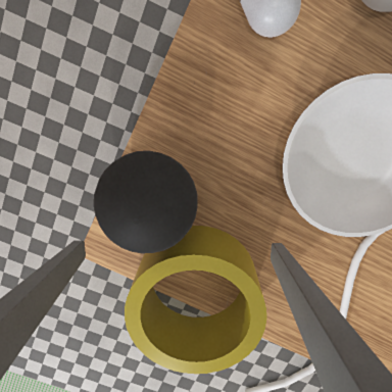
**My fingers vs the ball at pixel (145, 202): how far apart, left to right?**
left 0.020 m

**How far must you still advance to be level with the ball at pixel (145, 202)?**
0.034 m

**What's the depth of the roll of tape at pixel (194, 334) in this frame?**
0.247 m

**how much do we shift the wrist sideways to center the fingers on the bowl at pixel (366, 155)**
right 0.129 m

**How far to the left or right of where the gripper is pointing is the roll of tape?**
right 0.005 m

